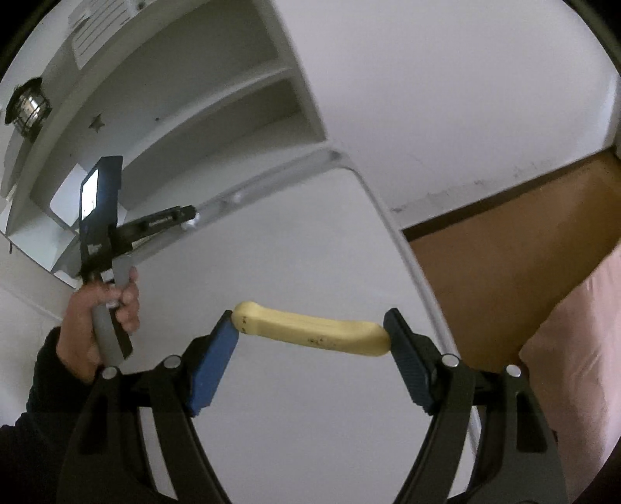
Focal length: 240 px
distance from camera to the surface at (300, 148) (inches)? 13.0 inches
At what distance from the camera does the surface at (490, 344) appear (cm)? 55.2 centimeters
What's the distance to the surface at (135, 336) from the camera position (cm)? 26.6 centimeters
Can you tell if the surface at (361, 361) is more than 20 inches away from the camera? no
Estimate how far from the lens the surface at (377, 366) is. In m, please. 0.157 meters
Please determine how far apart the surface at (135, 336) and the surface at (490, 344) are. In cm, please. 88.2 centimeters
